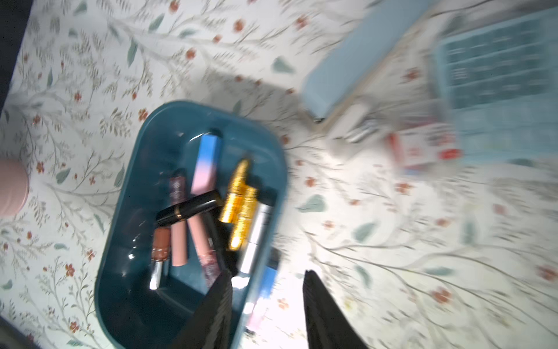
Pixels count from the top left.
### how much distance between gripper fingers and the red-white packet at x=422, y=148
about 7.1 in

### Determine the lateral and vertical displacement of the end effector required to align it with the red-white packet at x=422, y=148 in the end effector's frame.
right by 5.6 in, then up by 0.9 in

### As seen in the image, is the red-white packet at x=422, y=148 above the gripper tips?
yes

